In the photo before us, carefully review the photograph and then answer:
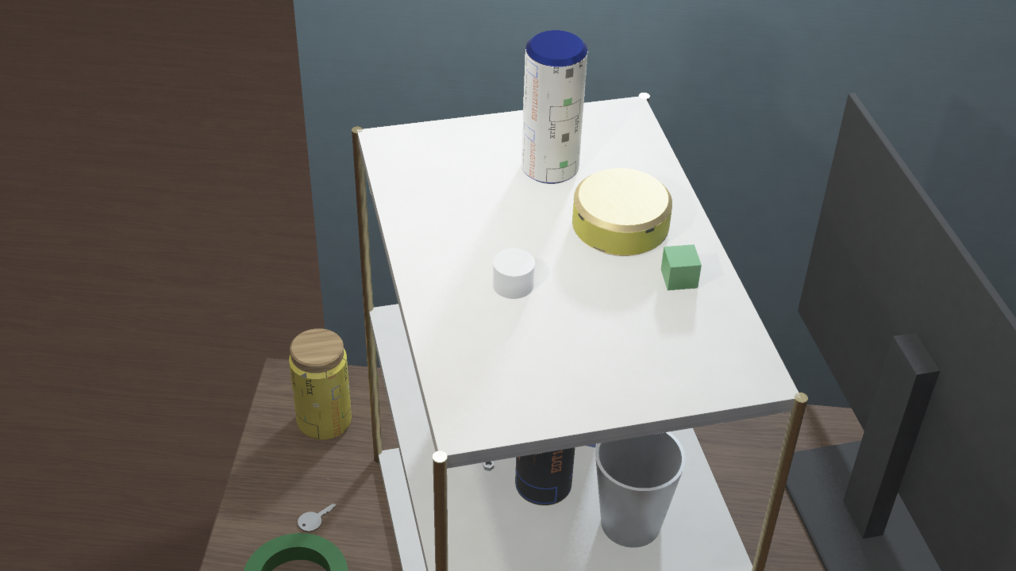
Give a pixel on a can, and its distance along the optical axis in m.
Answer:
(621, 212), 1.162 m

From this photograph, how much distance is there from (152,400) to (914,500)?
158.6 centimetres

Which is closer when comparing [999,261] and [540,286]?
[540,286]

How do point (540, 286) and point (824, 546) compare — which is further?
point (824, 546)

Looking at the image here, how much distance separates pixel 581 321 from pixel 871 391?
548mm

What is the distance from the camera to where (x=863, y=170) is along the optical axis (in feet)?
4.838

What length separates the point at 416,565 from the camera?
1.500 m

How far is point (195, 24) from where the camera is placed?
355.4 cm

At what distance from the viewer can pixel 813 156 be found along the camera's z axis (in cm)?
187.1

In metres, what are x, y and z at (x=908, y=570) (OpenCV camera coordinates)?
(0.442, 0.315, 1.516)

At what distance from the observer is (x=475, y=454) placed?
101.6cm

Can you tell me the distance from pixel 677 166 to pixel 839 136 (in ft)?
1.096

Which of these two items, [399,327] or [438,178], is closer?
[438,178]

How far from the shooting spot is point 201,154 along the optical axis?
3.157m

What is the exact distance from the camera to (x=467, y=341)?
43.11 inches

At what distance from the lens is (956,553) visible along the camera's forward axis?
4.560ft

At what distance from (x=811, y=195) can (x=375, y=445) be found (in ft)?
2.391

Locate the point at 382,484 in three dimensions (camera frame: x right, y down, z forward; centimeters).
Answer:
(-14.6, 23.2, 160.0)
